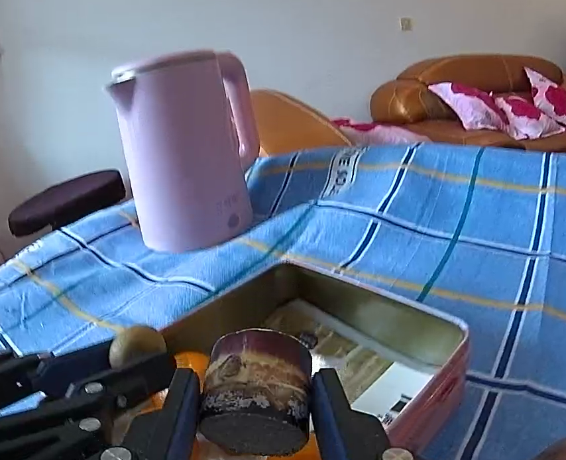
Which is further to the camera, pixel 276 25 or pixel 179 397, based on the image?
pixel 276 25

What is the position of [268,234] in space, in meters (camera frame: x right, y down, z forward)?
(-0.014, 0.004, 0.414)

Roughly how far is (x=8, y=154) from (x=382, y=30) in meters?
2.411

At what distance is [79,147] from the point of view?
2.041 meters

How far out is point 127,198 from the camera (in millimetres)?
1975

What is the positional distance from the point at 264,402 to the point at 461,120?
2.312 meters

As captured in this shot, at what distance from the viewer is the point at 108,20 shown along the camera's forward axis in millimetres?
1875

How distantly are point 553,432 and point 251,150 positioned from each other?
0.472 meters

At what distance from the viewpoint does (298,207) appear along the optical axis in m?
0.436

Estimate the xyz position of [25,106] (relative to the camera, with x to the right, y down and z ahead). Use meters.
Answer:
(-1.394, -0.727, 1.850)

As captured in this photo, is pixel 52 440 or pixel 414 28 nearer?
pixel 52 440

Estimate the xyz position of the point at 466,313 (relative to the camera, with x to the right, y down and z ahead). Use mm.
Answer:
(133, 56, 267)

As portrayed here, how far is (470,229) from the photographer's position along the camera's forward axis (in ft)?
1.168

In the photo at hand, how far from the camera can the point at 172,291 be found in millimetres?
348

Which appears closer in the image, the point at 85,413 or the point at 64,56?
the point at 85,413

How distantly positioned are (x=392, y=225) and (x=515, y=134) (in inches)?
84.04

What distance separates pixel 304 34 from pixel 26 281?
230.5cm

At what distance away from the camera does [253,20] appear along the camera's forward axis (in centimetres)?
215.6

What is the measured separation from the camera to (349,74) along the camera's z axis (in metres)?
2.453

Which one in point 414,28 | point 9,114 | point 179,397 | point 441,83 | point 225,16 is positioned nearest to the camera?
point 179,397

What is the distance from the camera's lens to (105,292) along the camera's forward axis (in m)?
0.377

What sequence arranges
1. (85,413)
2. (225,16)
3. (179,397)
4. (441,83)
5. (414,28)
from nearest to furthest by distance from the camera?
(179,397), (85,413), (225,16), (441,83), (414,28)

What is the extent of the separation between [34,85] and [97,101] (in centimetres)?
39.1
